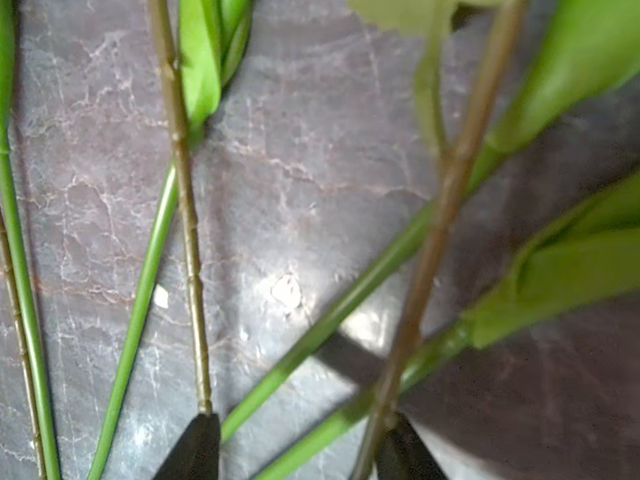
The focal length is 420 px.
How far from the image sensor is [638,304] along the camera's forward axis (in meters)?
0.085

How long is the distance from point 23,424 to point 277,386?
0.481 ft

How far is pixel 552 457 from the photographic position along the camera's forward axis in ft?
0.324

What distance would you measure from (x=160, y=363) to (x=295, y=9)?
11.3cm

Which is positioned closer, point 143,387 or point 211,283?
point 211,283

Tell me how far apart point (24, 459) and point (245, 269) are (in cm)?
16.7

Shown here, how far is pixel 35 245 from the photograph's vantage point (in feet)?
0.522

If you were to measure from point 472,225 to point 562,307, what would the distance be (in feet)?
0.073

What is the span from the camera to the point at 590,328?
0.294ft

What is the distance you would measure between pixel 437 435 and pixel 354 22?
9.3 cm

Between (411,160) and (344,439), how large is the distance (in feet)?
0.239

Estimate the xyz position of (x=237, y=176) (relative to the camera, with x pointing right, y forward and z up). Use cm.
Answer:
(-2.3, 11.5, 1.7)

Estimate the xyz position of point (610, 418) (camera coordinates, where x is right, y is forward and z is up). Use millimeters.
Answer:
(58, 92, -33)

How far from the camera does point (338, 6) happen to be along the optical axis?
0.093m

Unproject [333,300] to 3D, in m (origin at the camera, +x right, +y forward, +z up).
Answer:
(0.003, 0.111, -0.014)

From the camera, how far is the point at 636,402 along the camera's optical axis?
0.295 ft

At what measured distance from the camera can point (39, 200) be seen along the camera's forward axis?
152 mm

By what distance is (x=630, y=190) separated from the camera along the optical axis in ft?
0.231

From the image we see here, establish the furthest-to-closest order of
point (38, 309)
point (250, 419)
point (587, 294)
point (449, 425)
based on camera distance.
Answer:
point (38, 309) → point (250, 419) → point (449, 425) → point (587, 294)

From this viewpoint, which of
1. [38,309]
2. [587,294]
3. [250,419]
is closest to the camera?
[587,294]

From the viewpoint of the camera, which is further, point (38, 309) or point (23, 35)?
point (38, 309)

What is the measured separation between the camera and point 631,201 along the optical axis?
0.230ft

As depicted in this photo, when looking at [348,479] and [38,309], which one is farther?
[38,309]
